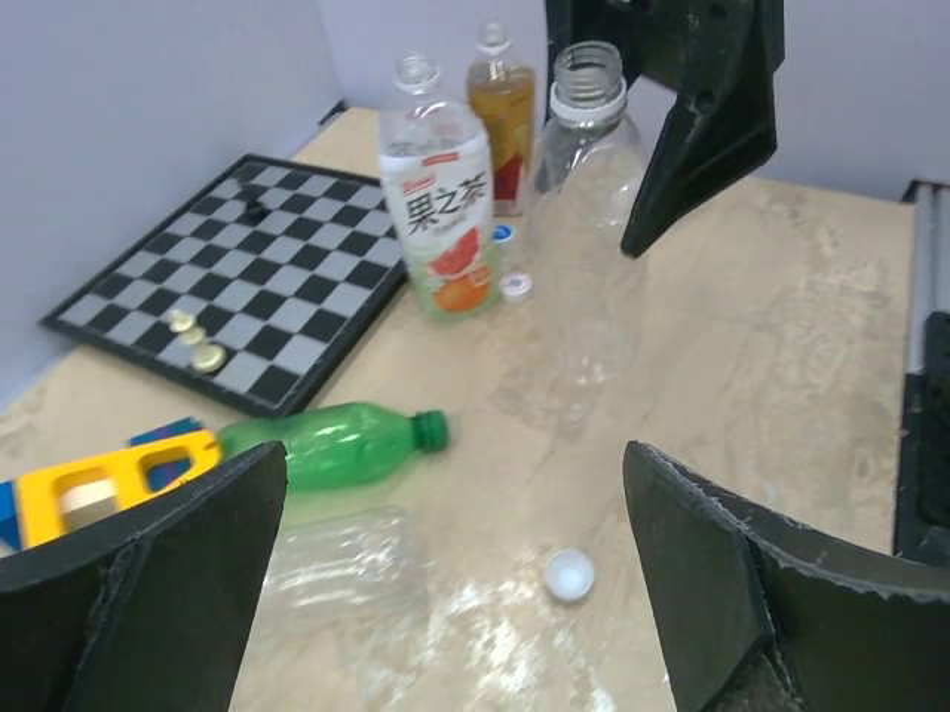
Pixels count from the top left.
Input: Camera's view: is rightward or leftward the way to push the small white cap at x=569, y=570 so it ends up touching the green bottle at x=351, y=444?
Output: leftward
Input: Scanning upward from the bottom edge of the image, which of the green bottle at x=351, y=444 or the small white cap at x=569, y=570 do you hit last?
Output: the green bottle
Input: Trimming a strip off just one side edge, which side, left or right, would you crop to cut out the green bottle at x=351, y=444 but keep the small white cap at x=569, y=570?
Output: left
